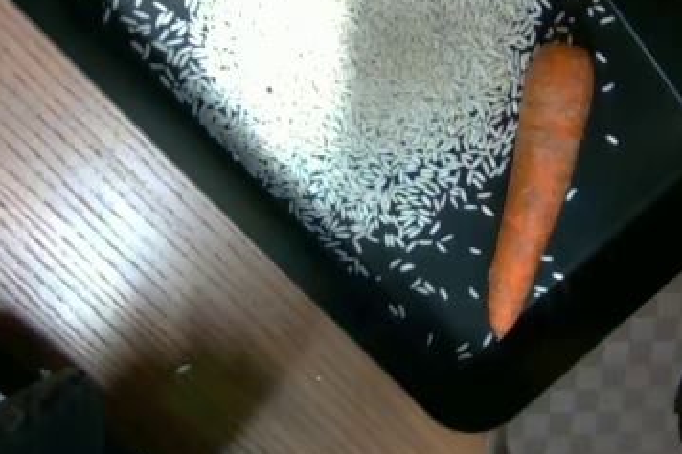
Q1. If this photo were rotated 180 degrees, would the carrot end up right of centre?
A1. no

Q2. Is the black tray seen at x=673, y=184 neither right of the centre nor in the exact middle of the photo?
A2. no

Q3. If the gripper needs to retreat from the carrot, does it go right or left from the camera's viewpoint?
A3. left

